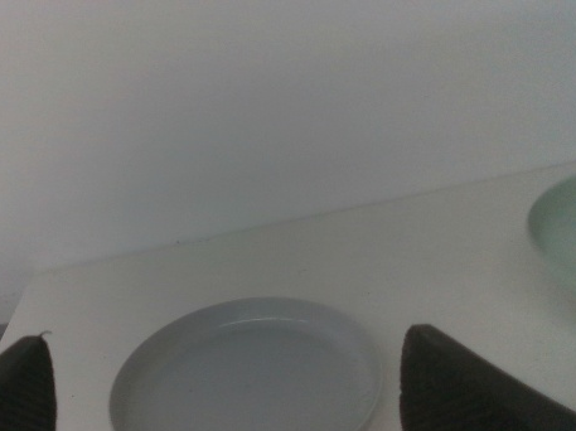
[request] Along the approach axis only, how far from the fingertips to the light grey bowl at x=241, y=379, in cm?
[reply] Looks like 24.7 cm.
[request] can u tell if the light grey bowl is left or right of gripper
[reply] Right, judging by the image.
[request] wrist camera vertical offset from the gripper axis to the light grey bowl
In cm, please.
[reply] Shift 17.9 cm down to line up.
